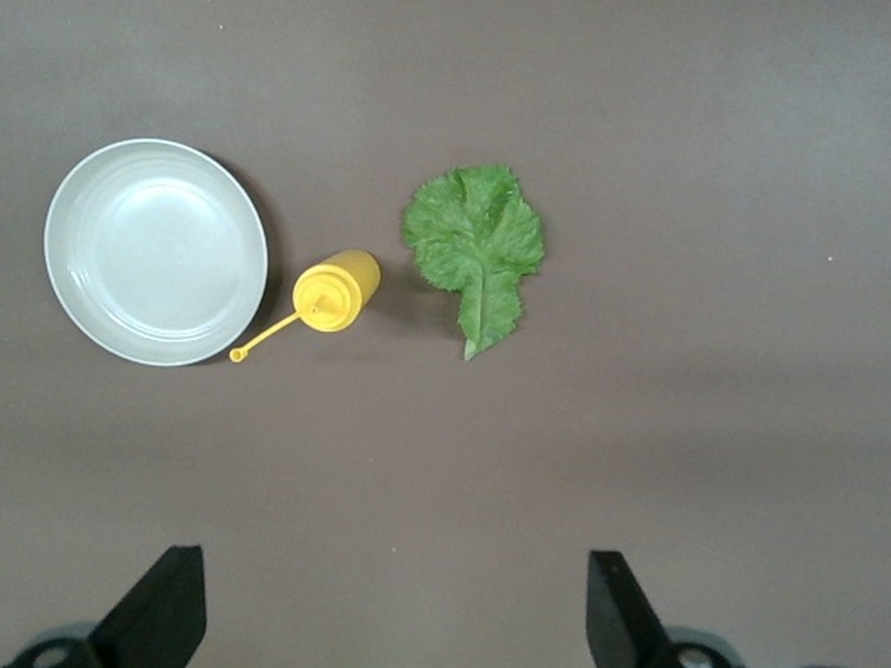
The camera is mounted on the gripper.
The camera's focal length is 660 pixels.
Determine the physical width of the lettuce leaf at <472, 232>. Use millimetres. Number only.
107
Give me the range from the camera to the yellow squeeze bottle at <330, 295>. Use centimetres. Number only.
44.0
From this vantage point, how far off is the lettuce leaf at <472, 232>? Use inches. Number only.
22.3
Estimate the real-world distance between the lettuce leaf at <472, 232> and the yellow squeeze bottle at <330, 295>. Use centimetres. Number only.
17.3
